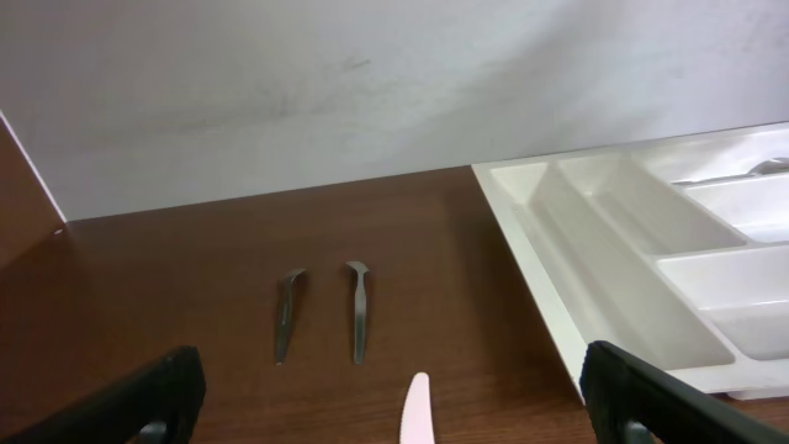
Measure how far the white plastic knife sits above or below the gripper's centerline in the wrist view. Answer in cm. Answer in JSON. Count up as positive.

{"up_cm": -16.2}

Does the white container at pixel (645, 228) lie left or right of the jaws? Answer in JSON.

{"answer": "right"}

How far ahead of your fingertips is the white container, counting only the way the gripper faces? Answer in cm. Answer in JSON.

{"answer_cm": 29.4}

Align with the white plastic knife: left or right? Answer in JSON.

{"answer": "right"}

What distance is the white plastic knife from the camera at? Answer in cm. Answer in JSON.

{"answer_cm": 26.7}

